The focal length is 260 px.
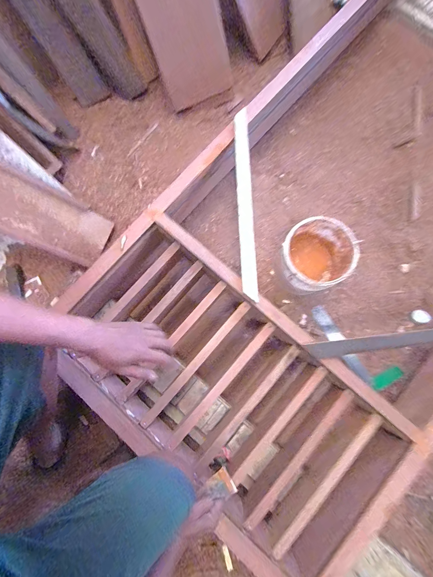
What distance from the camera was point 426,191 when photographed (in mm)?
924

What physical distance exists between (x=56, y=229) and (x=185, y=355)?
0.552m

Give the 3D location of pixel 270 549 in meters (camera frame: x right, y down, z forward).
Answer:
(0.124, 0.601, 0.590)

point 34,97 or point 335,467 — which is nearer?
point 335,467

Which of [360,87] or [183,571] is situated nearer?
[183,571]

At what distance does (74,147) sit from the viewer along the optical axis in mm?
960

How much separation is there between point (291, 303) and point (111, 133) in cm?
90.3

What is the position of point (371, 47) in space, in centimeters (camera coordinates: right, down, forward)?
(62.4, -97.3, 103.8)

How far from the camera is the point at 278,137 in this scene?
37.59 inches

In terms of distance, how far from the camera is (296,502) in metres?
0.627

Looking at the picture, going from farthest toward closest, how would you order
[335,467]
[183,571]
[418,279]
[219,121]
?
1. [219,121]
2. [418,279]
3. [183,571]
4. [335,467]

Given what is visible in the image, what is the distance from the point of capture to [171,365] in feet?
2.457

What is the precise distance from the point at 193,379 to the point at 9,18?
1.288m

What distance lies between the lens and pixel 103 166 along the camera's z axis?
3.120 feet

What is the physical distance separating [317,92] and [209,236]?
709 mm

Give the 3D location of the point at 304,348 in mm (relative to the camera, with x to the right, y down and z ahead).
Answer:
(217, 148, 630)

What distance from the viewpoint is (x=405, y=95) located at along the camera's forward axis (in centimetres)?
101.0

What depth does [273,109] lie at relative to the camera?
31.92 inches

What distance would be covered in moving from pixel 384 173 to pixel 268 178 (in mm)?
420

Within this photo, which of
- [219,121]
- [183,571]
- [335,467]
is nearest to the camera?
[335,467]

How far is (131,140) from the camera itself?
95.3 cm

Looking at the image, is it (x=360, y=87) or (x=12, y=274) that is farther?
(x=360, y=87)

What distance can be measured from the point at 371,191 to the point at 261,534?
1.083 m
